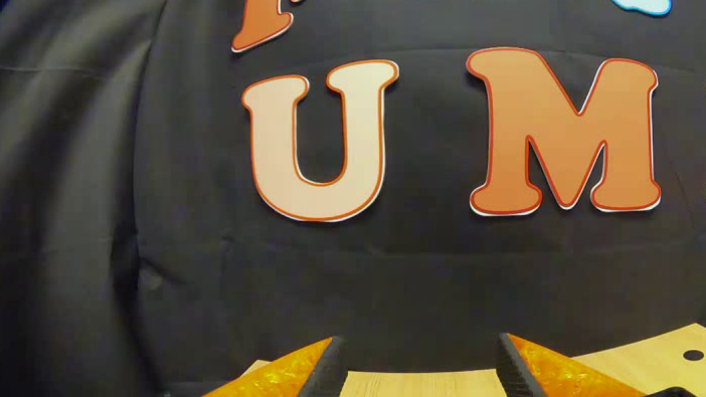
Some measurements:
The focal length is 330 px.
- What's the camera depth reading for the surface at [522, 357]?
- 10.7 cm.
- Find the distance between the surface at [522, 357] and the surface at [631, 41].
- 62.4 cm.
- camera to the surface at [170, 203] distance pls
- 67.1 cm.
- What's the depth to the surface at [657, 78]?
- 32.9 cm.
